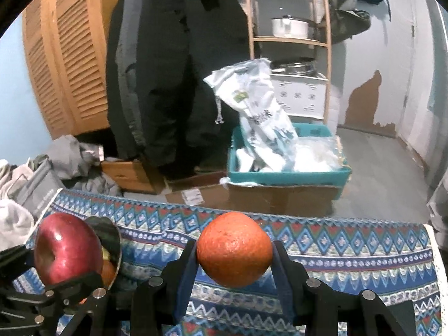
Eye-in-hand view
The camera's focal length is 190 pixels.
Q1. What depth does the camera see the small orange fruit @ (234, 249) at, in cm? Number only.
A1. 9.4

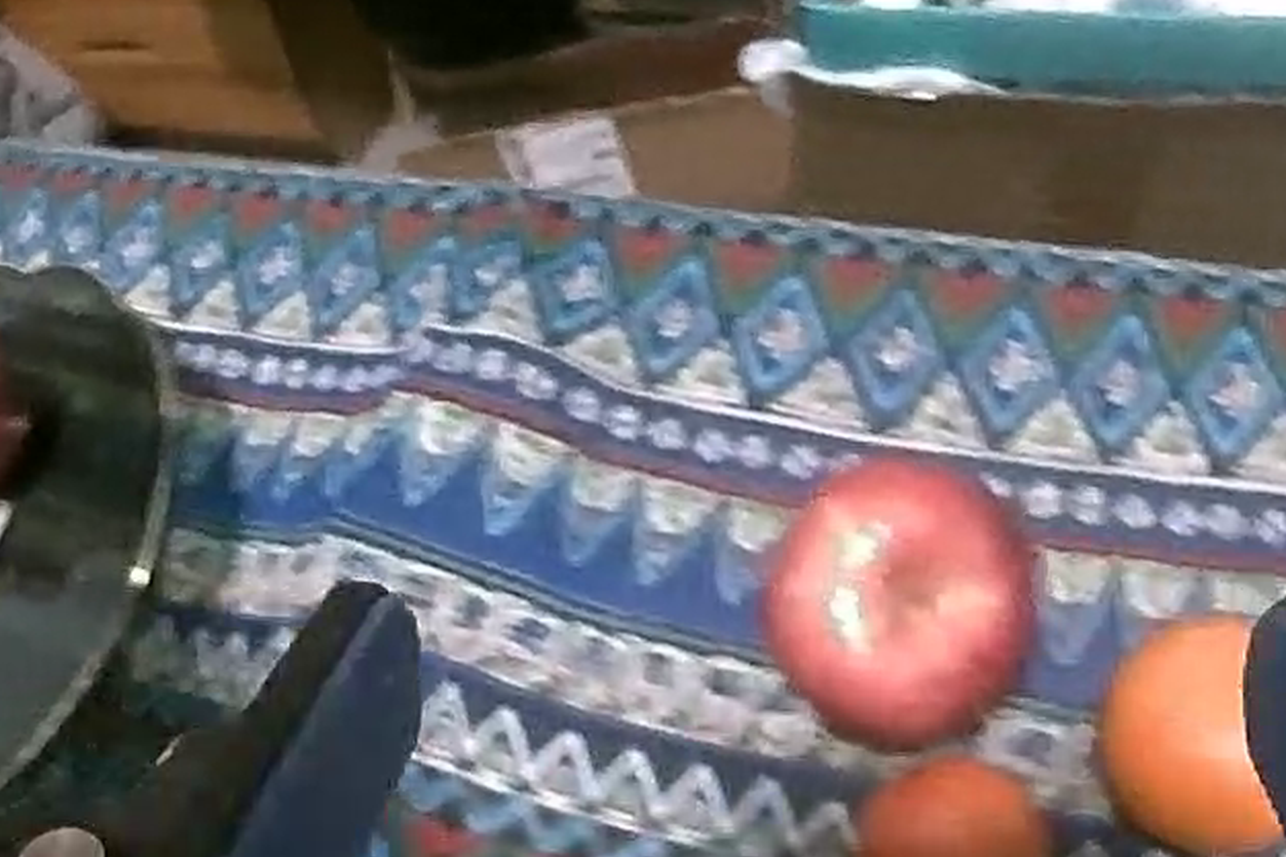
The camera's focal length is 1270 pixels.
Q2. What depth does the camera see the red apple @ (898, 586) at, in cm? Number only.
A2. 29.7

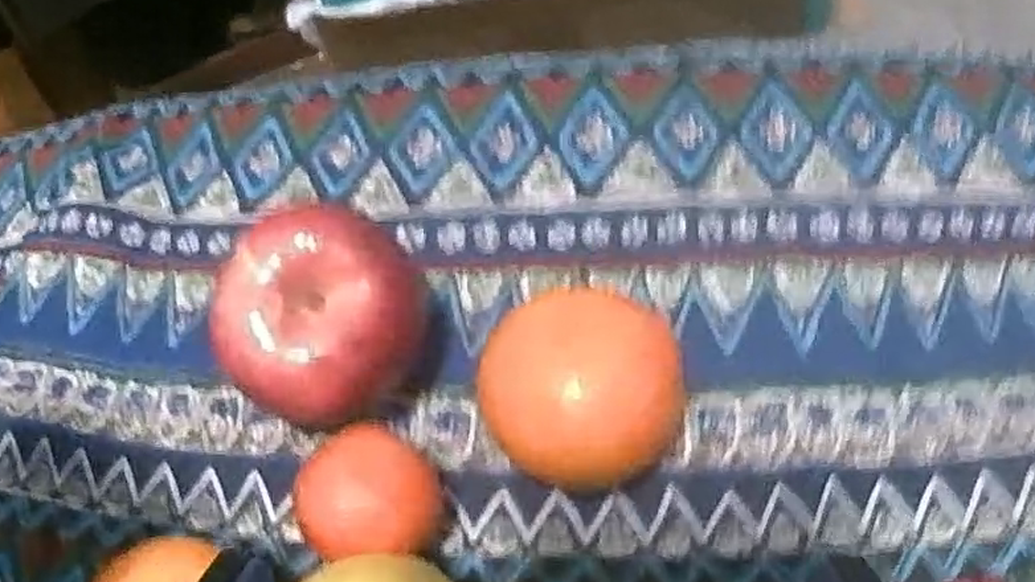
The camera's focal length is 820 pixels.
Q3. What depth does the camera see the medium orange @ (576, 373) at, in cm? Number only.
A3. 22.8

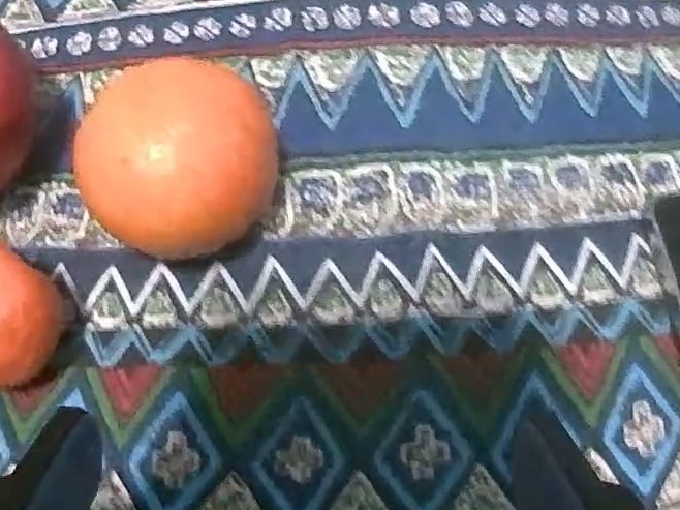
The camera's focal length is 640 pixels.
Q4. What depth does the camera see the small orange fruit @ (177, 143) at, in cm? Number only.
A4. 16.9

